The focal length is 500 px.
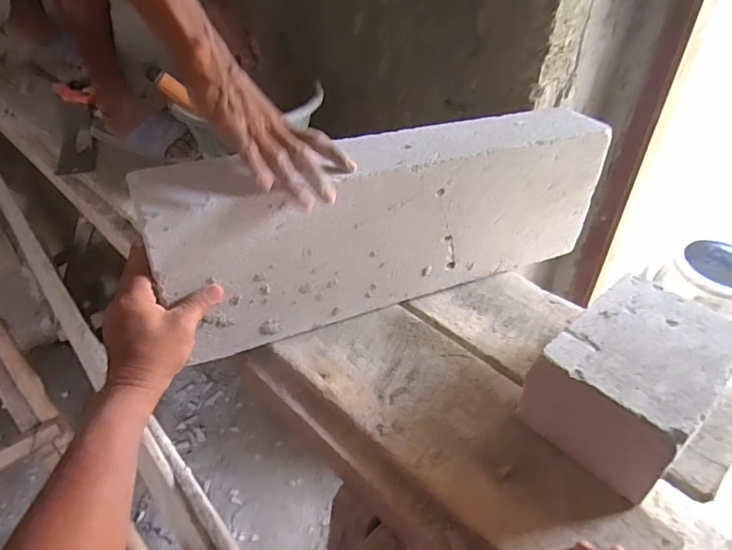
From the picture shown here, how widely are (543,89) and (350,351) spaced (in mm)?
545

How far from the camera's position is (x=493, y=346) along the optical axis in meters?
0.61

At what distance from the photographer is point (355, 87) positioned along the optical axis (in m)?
1.06

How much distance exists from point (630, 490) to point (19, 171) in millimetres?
1633

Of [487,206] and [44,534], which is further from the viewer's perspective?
[487,206]

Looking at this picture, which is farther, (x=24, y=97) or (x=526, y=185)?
(x=24, y=97)

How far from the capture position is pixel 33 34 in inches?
47.38

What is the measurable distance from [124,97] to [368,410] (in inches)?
29.59

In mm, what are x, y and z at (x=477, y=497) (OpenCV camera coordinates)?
(101, 202, 456)

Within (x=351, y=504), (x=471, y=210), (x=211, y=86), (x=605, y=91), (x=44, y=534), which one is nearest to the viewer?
(x=44, y=534)

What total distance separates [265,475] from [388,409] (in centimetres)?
118.1

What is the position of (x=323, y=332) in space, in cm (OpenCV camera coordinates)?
(-5.2, 7.0, 61.2)

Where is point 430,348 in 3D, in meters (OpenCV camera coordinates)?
(0.078, 0.088, 0.601)

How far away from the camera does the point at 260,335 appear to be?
575mm

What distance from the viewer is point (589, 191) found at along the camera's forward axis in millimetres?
692

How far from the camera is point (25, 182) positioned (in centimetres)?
144.6

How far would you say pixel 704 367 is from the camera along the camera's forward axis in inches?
17.99

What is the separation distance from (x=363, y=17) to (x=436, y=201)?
1.903ft

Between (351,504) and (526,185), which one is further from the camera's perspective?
(526,185)

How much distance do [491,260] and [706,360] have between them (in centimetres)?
28.3

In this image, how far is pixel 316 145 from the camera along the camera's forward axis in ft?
1.66

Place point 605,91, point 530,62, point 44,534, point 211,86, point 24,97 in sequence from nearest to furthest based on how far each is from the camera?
point 44,534, point 211,86, point 530,62, point 605,91, point 24,97

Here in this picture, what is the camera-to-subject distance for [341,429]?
518mm
